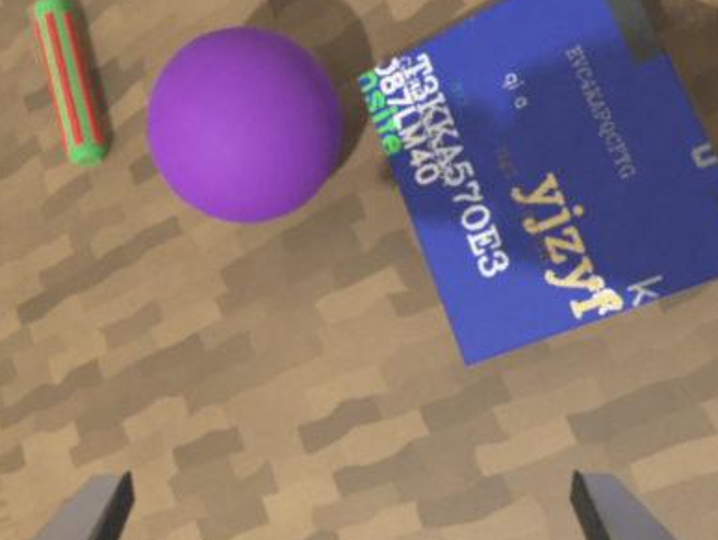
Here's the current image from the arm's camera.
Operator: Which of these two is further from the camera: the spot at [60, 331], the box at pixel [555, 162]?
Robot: Probably the spot at [60, 331].
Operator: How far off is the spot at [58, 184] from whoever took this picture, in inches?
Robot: Somewhere near 12.8 in.
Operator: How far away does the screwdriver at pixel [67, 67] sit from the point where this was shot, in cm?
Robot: I'd estimate 30.7 cm.
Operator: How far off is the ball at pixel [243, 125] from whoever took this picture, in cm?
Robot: It's roughly 21.5 cm from the lens.
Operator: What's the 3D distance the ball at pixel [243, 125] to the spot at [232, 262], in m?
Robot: roughly 0.085 m
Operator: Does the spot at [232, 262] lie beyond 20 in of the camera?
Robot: No
